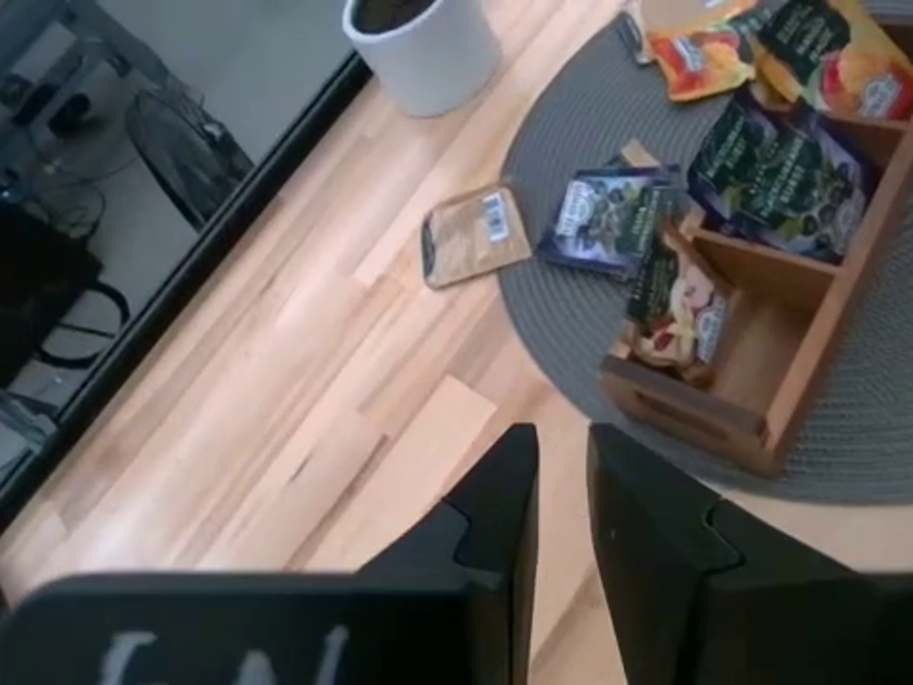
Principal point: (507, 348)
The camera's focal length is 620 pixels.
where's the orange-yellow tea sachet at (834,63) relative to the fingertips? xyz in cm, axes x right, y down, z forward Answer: [14.9, -15.7, 18.8]
